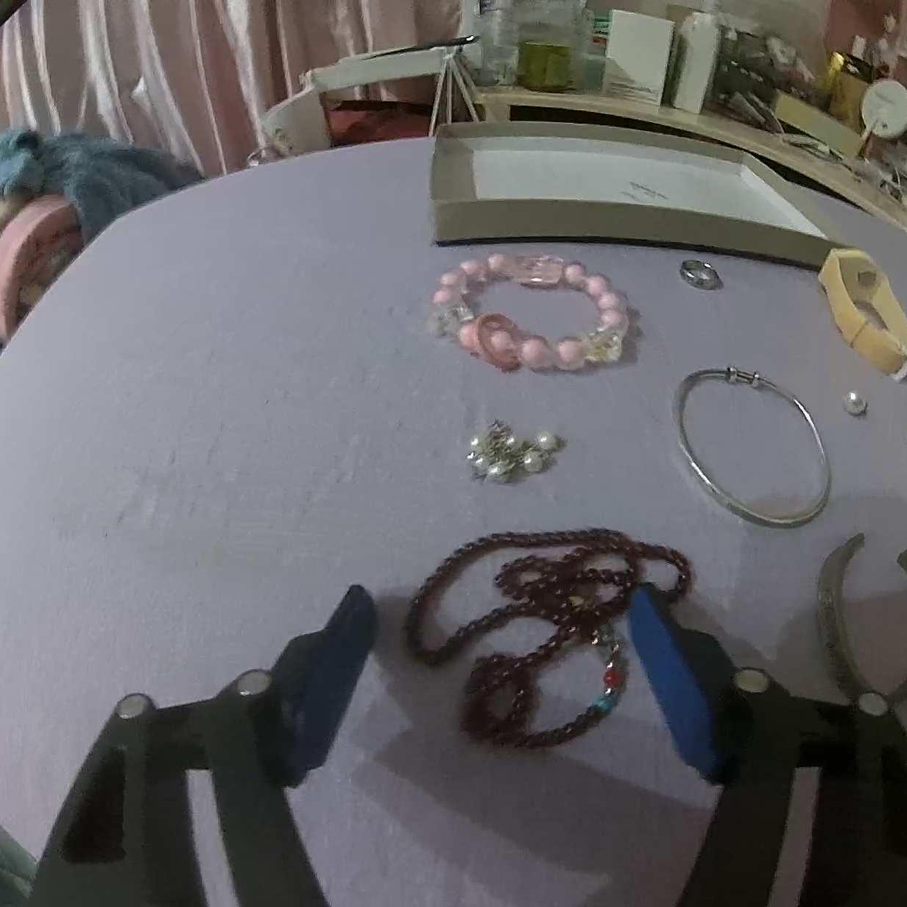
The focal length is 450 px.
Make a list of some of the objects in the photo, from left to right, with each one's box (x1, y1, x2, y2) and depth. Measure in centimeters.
dark red bead necklace: [405, 529, 693, 748], 12.6 cm
pink bead bracelet: [428, 253, 629, 371], 16.7 cm
pearl brooch: [467, 420, 562, 484], 14.8 cm
silver bangle: [674, 367, 831, 528], 17.0 cm

